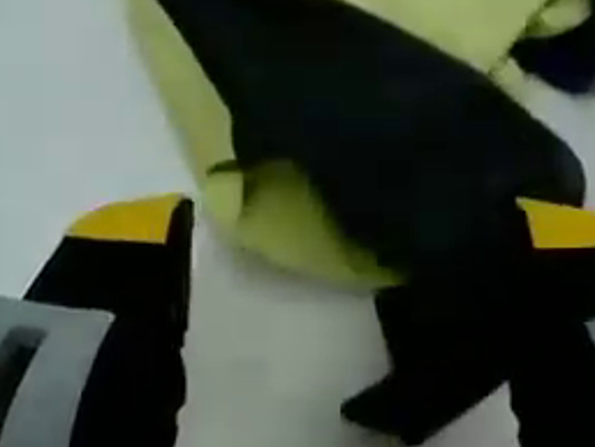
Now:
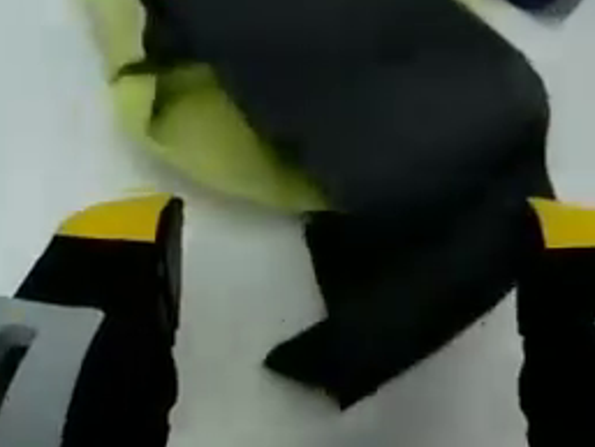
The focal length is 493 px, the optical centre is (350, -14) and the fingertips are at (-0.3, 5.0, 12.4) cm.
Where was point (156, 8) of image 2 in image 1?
[236, 107]
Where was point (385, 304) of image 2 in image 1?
[442, 359]
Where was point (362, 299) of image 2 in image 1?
[423, 356]
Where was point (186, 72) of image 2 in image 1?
[271, 171]
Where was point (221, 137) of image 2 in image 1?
[304, 228]
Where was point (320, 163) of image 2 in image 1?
[379, 234]
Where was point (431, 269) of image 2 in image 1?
[486, 331]
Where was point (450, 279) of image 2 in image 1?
[501, 338]
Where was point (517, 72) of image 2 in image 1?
[556, 149]
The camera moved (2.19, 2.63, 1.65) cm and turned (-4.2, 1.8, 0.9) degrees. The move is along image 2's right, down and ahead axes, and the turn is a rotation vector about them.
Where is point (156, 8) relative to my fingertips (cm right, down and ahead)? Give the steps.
Match in image 1: (236, 107)
Lens distortion: too large to triangulate
Depth ≈ 16.3 cm
Right of the camera ≈ -6.8 cm
Down from the camera ≈ 0.7 cm
From the fingertips = (right, down, depth) - fingertips = (-6.8, 0.7, 16.3) - (-0.3, 5.0, 12.4) = (-6.5, -4.3, 3.9) cm
Would closing now pinch that exact spot? no
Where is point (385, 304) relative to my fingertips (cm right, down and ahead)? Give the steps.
Match in image 1: (442, 359)
Lens distortion: too large to triangulate
Depth ≈ 13.3 cm
Right of the camera ≈ 1.1 cm
Down from the camera ≈ 10.1 cm
From the fingertips = (right, down, depth) - fingertips = (1.1, 10.1, 13.3) - (-0.3, 5.0, 12.4) = (1.4, 5.1, 0.9) cm
Would closing now pinch that exact spot? no
